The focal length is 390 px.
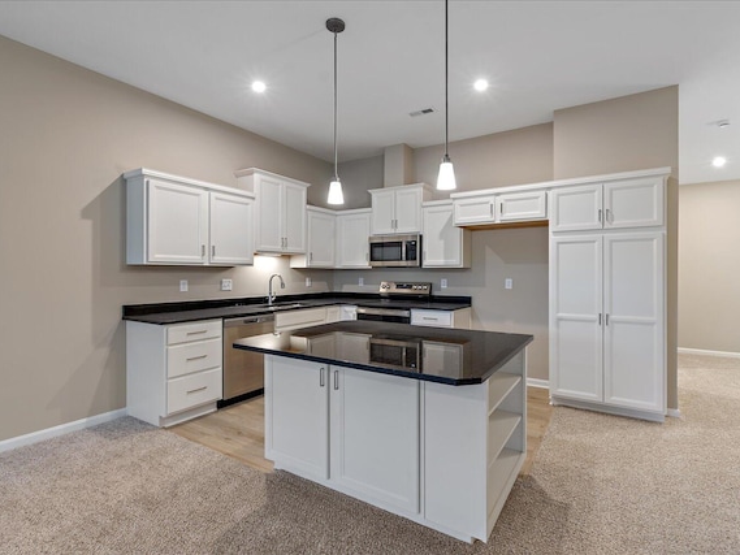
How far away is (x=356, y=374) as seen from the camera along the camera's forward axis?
2066mm

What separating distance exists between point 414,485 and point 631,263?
276cm

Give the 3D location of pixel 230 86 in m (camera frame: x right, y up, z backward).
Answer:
(-1.26, 1.74, -3.60)

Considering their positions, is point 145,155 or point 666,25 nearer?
point 666,25

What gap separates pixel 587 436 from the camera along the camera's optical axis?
303 centimetres

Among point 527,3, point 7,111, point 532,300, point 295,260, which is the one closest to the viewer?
point 527,3

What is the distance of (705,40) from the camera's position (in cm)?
272

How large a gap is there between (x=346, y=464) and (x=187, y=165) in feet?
11.1

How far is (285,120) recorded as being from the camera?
4.36 m

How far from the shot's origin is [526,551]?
1.78 meters

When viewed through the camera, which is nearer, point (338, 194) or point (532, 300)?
point (338, 194)

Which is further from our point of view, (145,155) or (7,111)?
(145,155)

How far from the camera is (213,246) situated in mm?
3966

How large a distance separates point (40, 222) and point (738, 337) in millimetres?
8726

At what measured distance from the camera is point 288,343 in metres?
2.27

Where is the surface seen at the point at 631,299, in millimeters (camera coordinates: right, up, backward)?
(2316, -195, -3330)

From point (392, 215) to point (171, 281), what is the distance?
263 cm

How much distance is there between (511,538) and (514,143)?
13.1 ft

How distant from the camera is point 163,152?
12.6ft

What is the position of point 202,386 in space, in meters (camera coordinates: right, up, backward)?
(-1.49, -0.98, -3.55)

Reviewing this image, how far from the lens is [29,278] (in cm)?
303

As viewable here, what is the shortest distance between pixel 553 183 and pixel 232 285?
356cm

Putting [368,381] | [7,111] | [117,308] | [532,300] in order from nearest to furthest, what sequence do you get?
[368,381] < [7,111] < [117,308] < [532,300]
